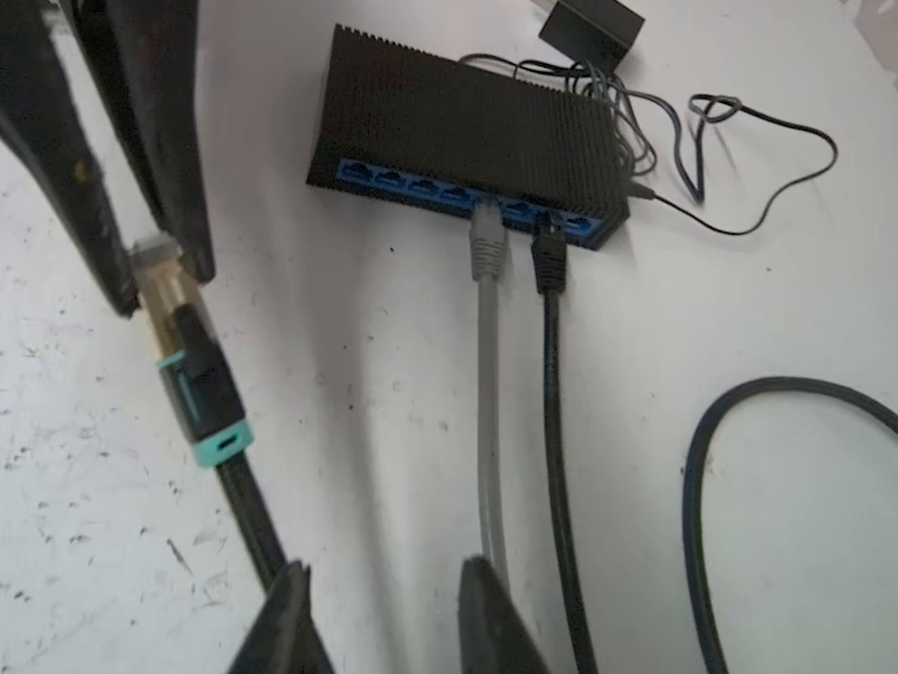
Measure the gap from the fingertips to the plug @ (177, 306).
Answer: 6.2 centimeters
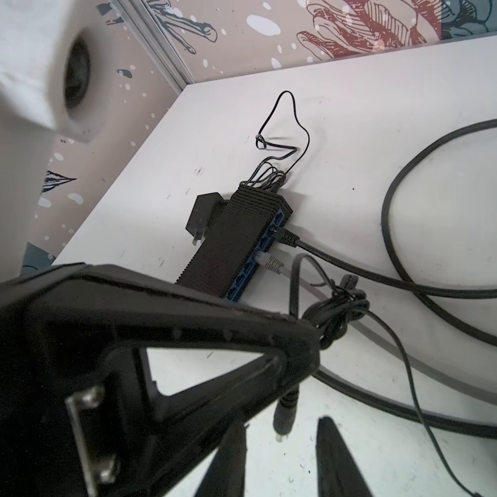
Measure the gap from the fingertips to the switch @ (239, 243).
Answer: 22.6 centimeters
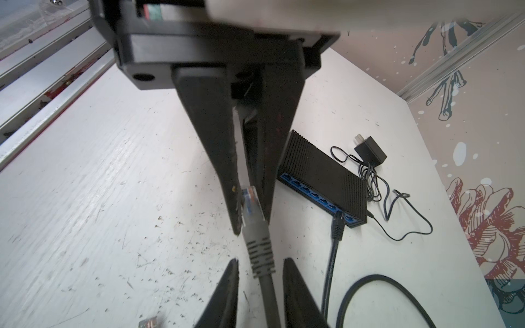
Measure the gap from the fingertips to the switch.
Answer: 17.7 centimeters
